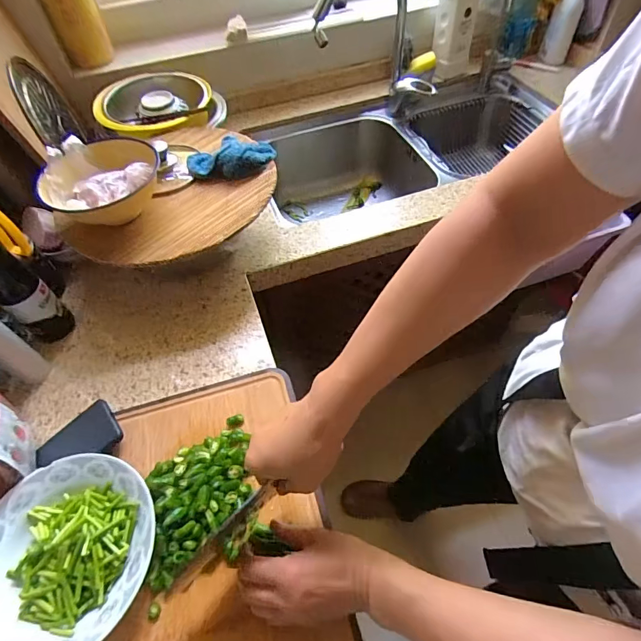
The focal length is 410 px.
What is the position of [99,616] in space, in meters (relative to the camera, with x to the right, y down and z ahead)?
(-0.214, 0.286, 0.392)

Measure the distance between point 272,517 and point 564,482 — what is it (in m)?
0.296

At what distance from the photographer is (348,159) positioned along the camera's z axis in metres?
1.124

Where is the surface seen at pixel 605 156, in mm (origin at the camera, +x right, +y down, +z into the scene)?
(158, -91, 225)

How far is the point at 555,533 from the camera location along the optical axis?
359 millimetres

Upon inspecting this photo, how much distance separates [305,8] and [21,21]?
61.4 cm

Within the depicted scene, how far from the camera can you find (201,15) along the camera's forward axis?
0.966 metres

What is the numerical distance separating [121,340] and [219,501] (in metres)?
0.315

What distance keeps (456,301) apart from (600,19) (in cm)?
110.7

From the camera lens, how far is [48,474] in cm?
47.2

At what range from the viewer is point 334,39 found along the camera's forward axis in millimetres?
977

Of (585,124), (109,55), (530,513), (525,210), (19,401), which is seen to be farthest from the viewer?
(109,55)

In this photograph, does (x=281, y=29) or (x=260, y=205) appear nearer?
(x=260, y=205)

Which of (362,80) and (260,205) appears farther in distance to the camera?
(362,80)

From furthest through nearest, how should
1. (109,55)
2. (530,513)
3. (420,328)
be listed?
(109,55)
(530,513)
(420,328)

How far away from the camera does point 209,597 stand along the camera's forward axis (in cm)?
41.8

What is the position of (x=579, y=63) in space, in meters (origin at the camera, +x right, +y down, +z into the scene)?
(0.665, -0.659, 1.041)

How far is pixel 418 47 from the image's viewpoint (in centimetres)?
101.8

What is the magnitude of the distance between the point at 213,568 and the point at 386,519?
793 mm

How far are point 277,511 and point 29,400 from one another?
40.0 cm

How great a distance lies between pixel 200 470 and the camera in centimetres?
48.0

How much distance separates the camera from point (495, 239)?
295 millimetres

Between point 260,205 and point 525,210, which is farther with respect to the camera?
point 260,205
